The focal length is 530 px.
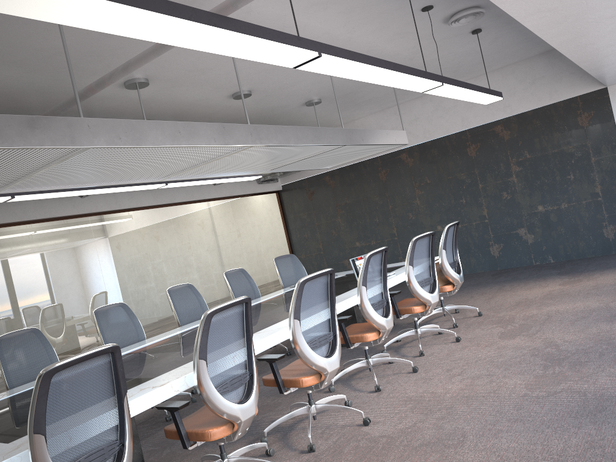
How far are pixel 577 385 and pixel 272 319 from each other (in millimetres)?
2464

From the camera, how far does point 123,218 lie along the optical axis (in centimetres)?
864

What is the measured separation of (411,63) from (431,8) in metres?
1.99

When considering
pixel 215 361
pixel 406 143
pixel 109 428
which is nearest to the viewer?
pixel 109 428

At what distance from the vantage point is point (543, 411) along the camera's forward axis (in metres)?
3.39

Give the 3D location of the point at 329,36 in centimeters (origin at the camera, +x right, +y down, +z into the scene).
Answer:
(23, -201, 552)

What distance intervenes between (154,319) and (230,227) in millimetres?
2564

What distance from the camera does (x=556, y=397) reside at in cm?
356

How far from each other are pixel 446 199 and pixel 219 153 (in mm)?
5958

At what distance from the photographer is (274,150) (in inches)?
211

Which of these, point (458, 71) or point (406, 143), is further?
point (458, 71)

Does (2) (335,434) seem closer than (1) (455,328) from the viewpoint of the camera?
Yes

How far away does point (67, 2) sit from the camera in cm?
191

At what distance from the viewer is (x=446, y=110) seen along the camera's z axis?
9551 millimetres

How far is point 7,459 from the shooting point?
8.03 ft

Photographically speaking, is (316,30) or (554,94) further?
(554,94)

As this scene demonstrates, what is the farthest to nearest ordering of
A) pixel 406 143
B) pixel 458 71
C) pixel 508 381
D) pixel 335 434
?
1. pixel 458 71
2. pixel 406 143
3. pixel 508 381
4. pixel 335 434

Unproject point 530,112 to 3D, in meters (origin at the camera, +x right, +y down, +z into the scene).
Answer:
(3.66, -1.95, 8.76)

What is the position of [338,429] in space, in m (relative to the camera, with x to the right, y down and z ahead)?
(0.22, 1.44, 3.87)

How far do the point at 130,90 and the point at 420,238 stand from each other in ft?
11.3

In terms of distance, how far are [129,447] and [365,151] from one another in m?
5.45

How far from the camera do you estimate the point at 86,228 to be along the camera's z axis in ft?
26.5

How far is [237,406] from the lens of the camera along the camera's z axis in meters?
3.12
